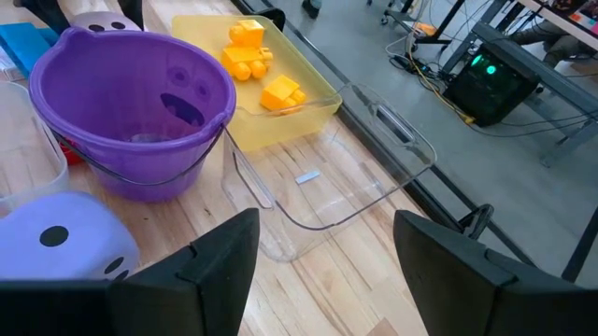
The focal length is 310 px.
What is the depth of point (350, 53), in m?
2.737
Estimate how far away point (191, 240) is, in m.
0.340
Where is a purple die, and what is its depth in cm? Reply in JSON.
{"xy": [67, 241], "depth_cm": 22.6}
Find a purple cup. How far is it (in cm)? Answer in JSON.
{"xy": [132, 91], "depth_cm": 35.1}
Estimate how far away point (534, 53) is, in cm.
262.3
